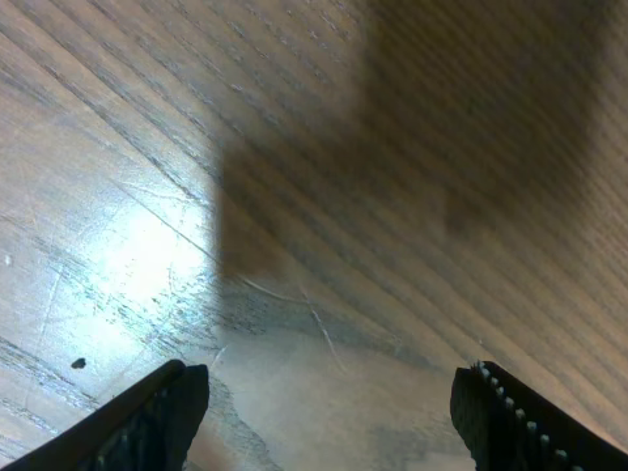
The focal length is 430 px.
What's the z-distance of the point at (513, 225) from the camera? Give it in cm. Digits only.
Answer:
13.3
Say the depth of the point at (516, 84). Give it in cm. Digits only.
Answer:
12.2
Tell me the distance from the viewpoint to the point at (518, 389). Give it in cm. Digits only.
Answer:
7.6
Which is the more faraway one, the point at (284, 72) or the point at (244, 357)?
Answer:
point at (244, 357)
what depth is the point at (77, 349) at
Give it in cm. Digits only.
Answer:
13.4
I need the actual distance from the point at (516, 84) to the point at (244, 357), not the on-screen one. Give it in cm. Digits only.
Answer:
11.9
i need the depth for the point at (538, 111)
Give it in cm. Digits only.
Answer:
12.5
